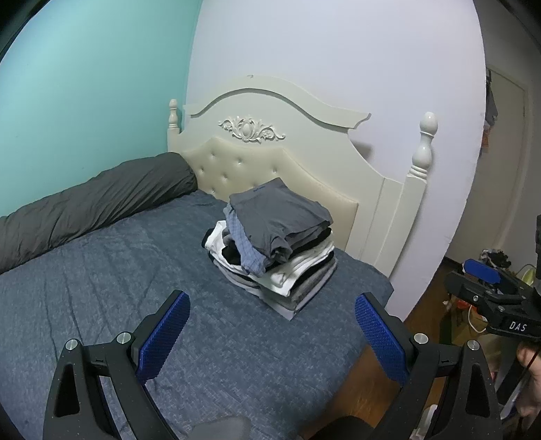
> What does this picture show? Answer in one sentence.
It shows a black and blue gripper over a bed that has a pile of folded clothes near a cream, tufted headboard.
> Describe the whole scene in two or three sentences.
A bed with a dark blue-grey sheet stands in a bedroom, with a stack of folded clothes near its ornate cream headboard and a long dark grey roll of bedding along one side. Black gripper parts with blue pads reach in from the bottom of the view. Behind the bed are a teal wall and a white wall, and more black equipment is visible on the right.
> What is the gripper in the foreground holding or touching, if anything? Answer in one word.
Nothing
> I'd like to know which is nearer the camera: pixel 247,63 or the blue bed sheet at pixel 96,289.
the blue bed sheet at pixel 96,289
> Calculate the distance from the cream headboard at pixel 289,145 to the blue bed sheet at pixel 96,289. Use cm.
87 cm
